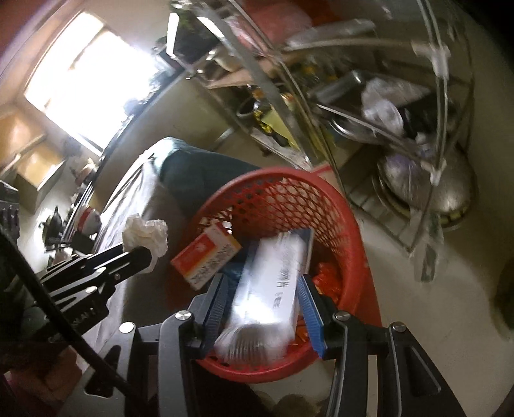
Query: The crumpled white paper and the red-and-white carton: which of them is farther from the lens?
Result: The red-and-white carton.
Query: Check whether the width of the red-and-white carton is under 10 cm.
Result: Yes.
Query: How far is the red-and-white carton at [206, 257] away from the crumpled white paper at [146, 233]?
Result: 9 cm.
